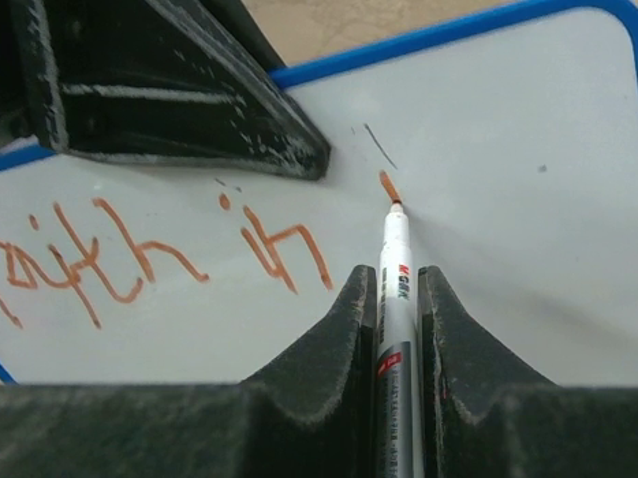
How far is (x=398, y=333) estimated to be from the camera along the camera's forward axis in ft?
0.415

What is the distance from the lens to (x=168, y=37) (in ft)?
0.584

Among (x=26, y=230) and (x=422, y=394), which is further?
(x=26, y=230)

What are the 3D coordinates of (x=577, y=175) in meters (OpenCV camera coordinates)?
(0.083, -0.020, 0.180)

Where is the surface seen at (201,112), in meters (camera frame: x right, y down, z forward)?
(-0.036, -0.040, 0.192)

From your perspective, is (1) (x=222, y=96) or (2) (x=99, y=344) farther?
(2) (x=99, y=344)

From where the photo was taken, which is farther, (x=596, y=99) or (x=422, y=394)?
(x=596, y=99)

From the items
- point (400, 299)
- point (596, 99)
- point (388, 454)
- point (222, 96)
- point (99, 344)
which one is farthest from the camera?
point (99, 344)

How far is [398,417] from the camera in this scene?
10.5cm

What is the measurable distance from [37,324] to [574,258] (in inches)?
9.35

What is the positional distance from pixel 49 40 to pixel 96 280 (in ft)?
0.390

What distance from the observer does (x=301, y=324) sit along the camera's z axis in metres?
0.253

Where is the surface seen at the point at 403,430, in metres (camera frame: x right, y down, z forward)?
(0.015, 0.033, 0.102)

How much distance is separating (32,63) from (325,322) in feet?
0.402

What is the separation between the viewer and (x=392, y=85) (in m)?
0.182

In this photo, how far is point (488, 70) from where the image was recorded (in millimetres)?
170

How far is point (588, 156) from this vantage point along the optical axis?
0.175 meters

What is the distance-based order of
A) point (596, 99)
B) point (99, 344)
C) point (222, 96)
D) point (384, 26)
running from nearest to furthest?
point (596, 99), point (222, 96), point (99, 344), point (384, 26)

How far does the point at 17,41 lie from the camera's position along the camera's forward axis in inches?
7.18

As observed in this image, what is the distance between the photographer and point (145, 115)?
198mm

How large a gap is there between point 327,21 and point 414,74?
0.489 meters

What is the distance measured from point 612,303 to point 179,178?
6.52 inches
